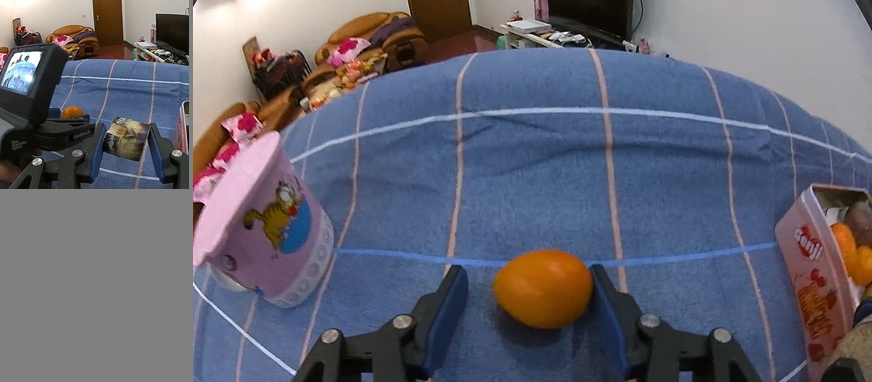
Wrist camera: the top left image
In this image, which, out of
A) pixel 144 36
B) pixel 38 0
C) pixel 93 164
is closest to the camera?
pixel 93 164

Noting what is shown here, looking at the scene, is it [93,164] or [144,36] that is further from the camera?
[144,36]

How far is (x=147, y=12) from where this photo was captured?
2199mm

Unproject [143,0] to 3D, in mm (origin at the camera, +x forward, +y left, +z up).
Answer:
(2248, -905, 1985)

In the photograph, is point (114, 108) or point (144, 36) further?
point (144, 36)

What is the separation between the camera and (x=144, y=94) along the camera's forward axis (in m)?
0.242

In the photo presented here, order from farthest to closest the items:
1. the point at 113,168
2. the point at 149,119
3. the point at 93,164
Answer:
1. the point at 149,119
2. the point at 113,168
3. the point at 93,164

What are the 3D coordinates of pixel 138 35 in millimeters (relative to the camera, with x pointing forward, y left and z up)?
(2942, -995, 1425)

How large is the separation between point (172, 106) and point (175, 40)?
1550 millimetres

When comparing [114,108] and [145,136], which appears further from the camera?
[114,108]

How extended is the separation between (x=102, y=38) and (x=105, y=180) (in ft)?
14.136

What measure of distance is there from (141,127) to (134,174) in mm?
90

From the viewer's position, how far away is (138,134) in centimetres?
9.0

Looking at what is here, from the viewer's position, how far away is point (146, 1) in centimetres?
211.4

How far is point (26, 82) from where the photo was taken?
0.360 ft

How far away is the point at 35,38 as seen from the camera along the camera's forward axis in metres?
3.475

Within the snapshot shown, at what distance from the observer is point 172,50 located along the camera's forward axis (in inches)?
55.16

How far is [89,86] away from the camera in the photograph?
29.9 centimetres

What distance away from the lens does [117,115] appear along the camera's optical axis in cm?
24.1

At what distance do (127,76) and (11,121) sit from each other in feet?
0.742

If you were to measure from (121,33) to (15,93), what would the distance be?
4.438 metres

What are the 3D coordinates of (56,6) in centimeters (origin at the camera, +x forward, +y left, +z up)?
(343.0, 132.1, 261.5)

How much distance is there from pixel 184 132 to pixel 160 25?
1.957 meters
